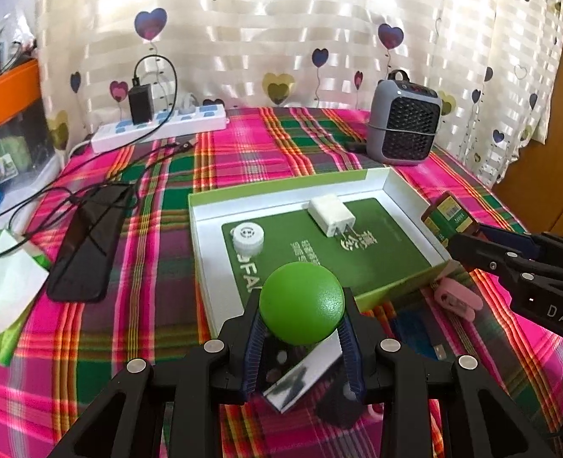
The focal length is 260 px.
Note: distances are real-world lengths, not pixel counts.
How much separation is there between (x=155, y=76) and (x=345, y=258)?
1.578ft

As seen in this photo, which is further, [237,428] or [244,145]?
[244,145]

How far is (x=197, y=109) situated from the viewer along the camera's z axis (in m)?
0.436

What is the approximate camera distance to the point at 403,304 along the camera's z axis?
8.01 inches

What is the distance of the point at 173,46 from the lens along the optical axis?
371 mm

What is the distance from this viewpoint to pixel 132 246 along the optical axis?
0.232 metres

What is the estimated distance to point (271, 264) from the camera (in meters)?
0.226

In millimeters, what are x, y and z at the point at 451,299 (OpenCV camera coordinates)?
(150, 63, 192)

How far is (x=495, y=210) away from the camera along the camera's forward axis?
0.321m

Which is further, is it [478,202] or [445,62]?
[445,62]

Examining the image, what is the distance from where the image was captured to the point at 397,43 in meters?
0.448

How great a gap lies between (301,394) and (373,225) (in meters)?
0.190

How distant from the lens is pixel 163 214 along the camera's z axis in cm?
26.2

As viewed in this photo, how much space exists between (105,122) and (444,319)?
0.657 metres

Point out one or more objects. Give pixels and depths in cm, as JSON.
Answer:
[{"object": "white cap", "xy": [248, 236], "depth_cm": 22.4}, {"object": "open box", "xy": [281, 193], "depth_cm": 27.3}, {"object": "pink clip", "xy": [456, 299], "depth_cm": 18.5}, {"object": "white charger", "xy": [331, 216], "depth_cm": 24.7}]

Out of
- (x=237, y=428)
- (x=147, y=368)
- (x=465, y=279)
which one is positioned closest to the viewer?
(x=147, y=368)

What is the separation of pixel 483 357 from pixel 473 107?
730mm

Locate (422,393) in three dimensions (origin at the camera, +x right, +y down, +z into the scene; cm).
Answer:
(3.5, 4.2, 5.0)
